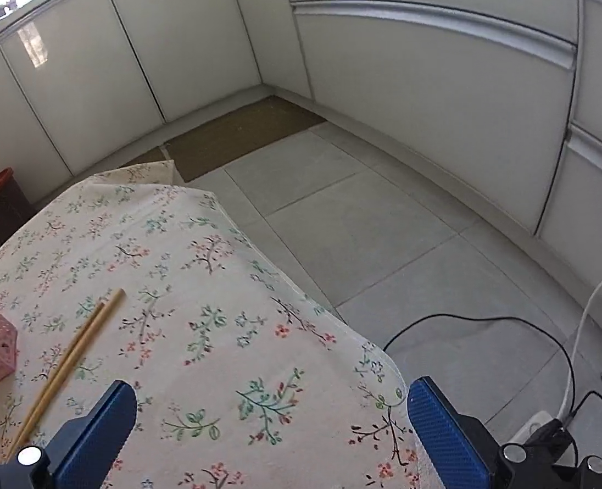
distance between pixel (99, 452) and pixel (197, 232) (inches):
11.0
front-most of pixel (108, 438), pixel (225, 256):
pixel (108, 438)
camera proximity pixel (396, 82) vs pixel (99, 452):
pixel (99, 452)
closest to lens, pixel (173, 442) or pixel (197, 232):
pixel (173, 442)
